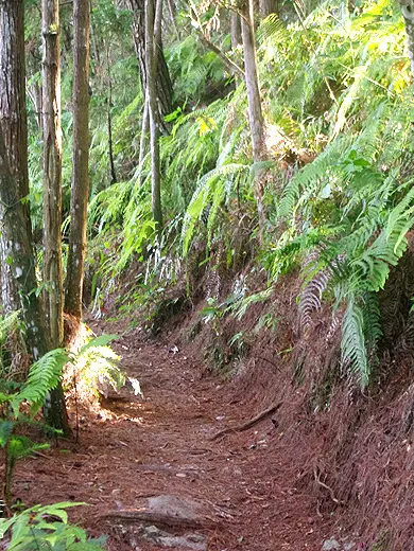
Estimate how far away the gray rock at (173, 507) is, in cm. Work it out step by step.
Edges: (147, 500), (199, 511)
Actual size: about 33.3 cm
Apparent size = sqrt((199 - 147)^2 + (511 - 500)^2) = 53 px
Focal length: about 660 px
Depth = focal length * actual size / apparent size = 660 * 33.3 / 53 = 414.7 cm
